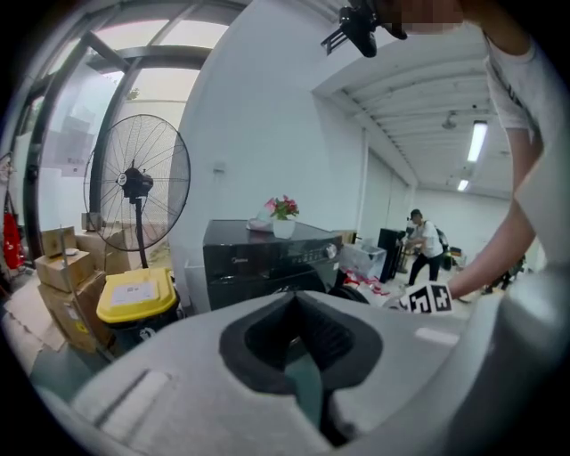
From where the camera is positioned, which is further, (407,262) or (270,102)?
(407,262)

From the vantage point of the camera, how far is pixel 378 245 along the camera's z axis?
90.03 inches

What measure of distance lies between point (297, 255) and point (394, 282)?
9.379 feet

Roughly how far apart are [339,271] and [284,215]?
2.915 ft

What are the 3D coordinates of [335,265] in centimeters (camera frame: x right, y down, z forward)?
(22.3, 19.4, 63.1)

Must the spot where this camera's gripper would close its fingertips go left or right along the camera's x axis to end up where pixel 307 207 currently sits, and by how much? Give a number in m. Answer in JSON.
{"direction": "right", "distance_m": 0.177}

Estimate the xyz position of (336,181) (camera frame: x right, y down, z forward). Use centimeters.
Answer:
(56.9, -56.8, 156.6)

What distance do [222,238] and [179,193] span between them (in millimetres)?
462

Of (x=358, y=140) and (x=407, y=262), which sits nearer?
(x=358, y=140)

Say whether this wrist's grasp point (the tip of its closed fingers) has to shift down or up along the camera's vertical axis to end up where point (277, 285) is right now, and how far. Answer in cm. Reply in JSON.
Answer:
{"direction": "down", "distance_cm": 16.0}

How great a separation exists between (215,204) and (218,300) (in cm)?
78.6

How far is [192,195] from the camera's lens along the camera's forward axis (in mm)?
847

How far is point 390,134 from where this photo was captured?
1884 millimetres

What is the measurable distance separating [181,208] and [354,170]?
2.010 m

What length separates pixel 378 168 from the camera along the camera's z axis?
7.804 feet

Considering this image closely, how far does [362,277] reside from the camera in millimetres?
1442

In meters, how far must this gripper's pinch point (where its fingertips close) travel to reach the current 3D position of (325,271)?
0.526

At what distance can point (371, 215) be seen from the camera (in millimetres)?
2451

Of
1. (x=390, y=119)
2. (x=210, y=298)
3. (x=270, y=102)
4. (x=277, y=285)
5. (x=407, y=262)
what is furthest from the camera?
(x=407, y=262)

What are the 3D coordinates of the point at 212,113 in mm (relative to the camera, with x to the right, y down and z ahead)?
(-602, -879, 762)

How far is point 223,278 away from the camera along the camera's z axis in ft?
1.208

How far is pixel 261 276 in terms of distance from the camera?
42.5cm

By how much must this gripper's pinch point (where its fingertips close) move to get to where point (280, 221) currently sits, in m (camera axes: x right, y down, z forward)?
(-0.040, -0.073, 0.353)

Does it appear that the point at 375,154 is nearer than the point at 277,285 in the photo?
No

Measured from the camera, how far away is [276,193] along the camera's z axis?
1.186 meters

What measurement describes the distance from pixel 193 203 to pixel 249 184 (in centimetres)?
46.1

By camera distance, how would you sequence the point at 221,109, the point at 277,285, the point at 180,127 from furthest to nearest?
the point at 221,109 > the point at 180,127 > the point at 277,285
